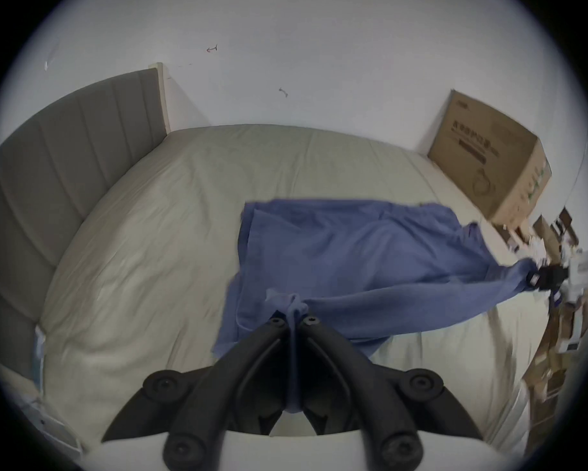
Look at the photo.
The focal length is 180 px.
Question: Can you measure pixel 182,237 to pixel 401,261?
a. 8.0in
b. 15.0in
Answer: b.

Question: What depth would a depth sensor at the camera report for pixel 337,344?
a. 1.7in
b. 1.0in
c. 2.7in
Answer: c.

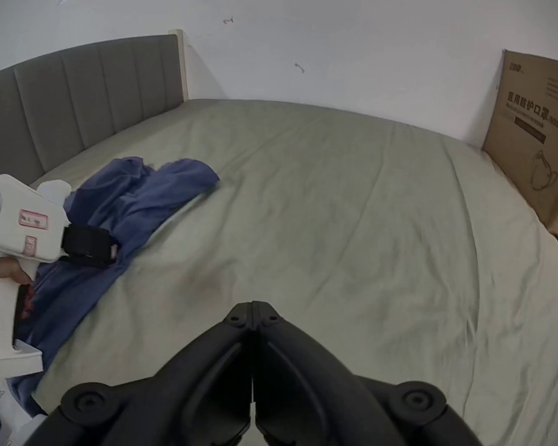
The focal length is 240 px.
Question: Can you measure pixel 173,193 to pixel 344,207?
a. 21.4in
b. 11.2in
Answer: b.

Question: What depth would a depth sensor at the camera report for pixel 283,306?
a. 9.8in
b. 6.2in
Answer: a.

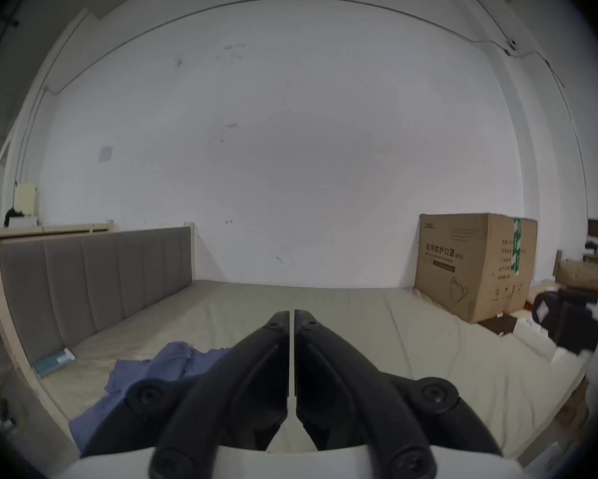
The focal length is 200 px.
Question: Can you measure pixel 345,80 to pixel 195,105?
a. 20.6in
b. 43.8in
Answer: b.

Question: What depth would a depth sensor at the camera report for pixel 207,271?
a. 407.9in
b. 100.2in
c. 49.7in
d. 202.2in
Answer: c.

